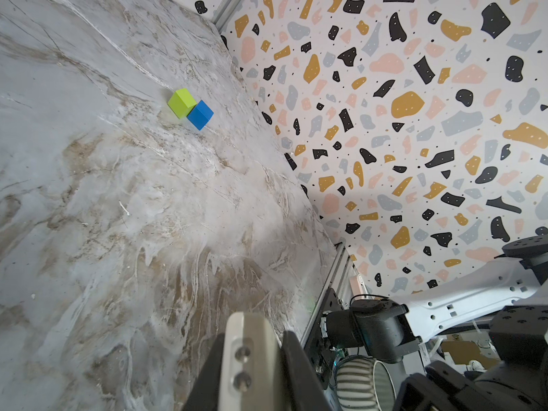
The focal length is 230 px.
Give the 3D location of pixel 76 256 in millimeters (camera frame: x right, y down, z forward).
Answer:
(-187, 45, 201)

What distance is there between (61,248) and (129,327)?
9.4cm

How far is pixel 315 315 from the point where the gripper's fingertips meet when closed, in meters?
0.41

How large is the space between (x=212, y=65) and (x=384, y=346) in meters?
0.64

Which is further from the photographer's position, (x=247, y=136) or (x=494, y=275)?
(x=247, y=136)

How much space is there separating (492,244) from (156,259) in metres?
0.76

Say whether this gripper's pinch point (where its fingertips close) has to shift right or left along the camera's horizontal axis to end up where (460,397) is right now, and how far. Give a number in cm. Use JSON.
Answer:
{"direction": "right", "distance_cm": 11.5}

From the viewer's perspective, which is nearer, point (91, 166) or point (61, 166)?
point (61, 166)

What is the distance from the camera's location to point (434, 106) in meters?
0.58

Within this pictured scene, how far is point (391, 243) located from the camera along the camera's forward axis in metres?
0.70

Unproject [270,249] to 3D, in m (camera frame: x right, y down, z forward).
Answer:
(-0.009, 0.080, 0.438)

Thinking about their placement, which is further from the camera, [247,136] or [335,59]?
[335,59]

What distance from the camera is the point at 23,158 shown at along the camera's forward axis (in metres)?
0.20

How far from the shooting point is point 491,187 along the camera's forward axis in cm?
58.6

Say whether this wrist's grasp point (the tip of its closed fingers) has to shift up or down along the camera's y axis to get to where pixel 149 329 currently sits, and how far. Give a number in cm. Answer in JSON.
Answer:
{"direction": "down", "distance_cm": 6.5}

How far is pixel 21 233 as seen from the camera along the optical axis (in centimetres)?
17.7

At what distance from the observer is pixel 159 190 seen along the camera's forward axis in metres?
0.30

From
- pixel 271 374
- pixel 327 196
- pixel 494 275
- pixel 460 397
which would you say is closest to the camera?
pixel 271 374

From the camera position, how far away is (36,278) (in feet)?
0.57

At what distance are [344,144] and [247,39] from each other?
0.40 m

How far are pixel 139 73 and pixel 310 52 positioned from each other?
460mm

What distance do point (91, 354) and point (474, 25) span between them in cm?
80.8

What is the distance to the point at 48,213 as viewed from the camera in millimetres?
197

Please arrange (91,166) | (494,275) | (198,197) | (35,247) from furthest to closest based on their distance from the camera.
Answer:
(494,275)
(198,197)
(91,166)
(35,247)

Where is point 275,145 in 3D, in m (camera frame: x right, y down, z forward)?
(0.001, -0.152, 0.649)

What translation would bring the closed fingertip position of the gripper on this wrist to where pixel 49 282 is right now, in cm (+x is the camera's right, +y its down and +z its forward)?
(-18.3, 0.6, 8.7)

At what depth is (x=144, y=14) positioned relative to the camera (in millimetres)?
428
